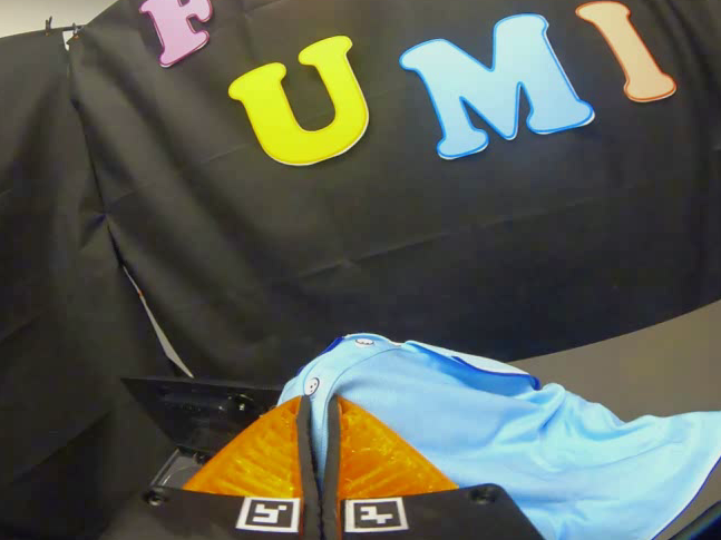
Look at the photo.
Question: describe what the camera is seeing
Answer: A gripper with orange fingers is at a light blue garment with dark blue trim, in front of a black cloth backdrop with colourful letters on it.

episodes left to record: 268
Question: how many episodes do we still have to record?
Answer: 268 episodes

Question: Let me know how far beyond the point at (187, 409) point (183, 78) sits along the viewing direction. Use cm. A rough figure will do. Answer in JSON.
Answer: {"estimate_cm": 32}

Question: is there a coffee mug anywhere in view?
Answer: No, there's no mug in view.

